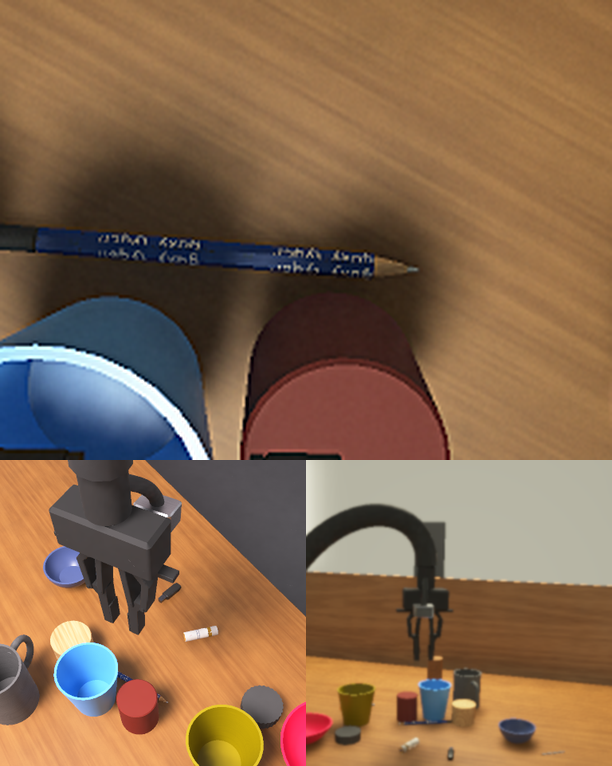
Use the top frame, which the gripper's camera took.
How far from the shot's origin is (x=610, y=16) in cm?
26.3

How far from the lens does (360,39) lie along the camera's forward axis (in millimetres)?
262

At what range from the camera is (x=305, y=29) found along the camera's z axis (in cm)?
26.1

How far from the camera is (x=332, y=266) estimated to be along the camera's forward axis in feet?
0.88
